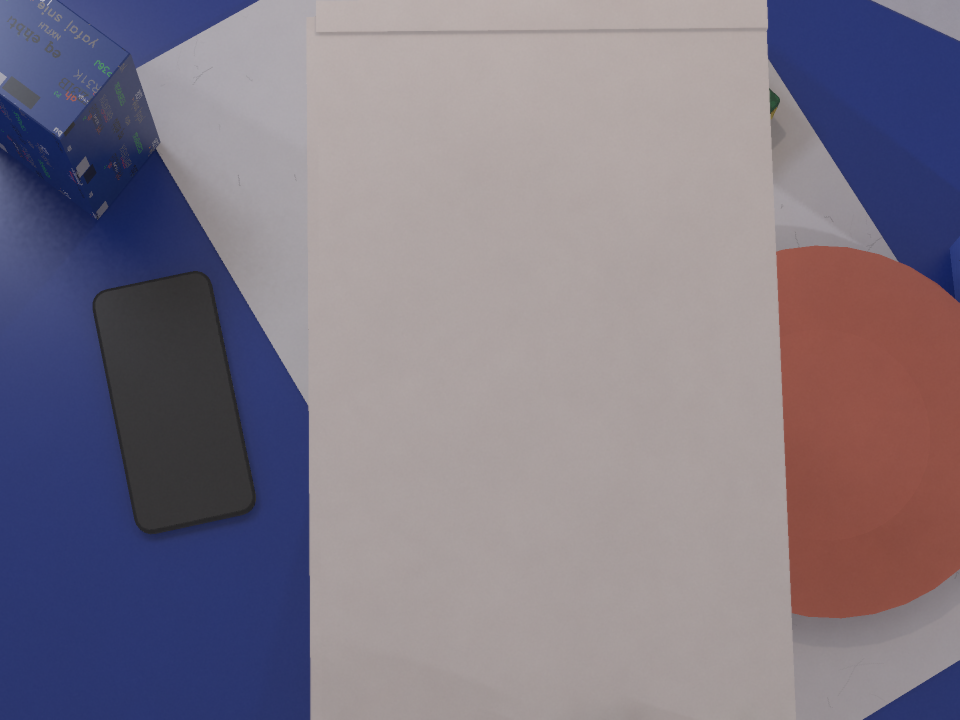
- Of point (572, 394) and the phone at (173, 402), which sits deeper in the scene?
- The phone at (173, 402)
- Depth to point (554, 525), please. No need to be exact.
- 0.9 m
- How far does the camera sit from point (836, 587)? No need to be exact.
- 1.5 m
- What's the camera's distance to point (935, 458)? No need to be exact.
- 1.5 m
- Give the depth of point (712, 658) relative to the camera. No need to be exact.
- 0.9 m
- Depth to point (787, 308), please. No need to be exact.
- 1.5 m
- Check whether the distance from the camera to point (853, 509) exceeds 2 m. Answer yes or no.
- No
- need distance point (836, 587) to the phone at (173, 402)
No need to be exact.
- 0.4 m
